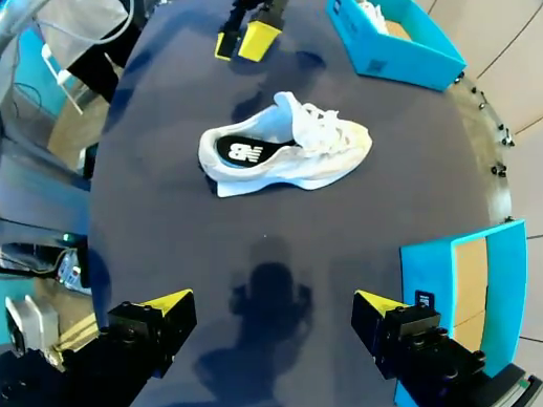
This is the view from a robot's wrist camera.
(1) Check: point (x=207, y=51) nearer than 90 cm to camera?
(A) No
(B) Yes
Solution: (B) Yes
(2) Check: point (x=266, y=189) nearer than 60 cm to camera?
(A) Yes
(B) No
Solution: (A) Yes
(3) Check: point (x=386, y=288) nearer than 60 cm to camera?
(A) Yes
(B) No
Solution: (A) Yes
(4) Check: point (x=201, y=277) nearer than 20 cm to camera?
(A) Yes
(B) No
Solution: (B) No
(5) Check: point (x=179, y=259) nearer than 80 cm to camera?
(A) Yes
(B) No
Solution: (A) Yes
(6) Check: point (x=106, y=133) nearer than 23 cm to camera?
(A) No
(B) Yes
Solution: (A) No
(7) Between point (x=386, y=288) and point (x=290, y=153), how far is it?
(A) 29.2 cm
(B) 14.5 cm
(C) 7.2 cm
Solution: (A) 29.2 cm
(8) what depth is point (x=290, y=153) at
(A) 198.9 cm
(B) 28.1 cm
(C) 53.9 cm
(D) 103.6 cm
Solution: (B) 28.1 cm
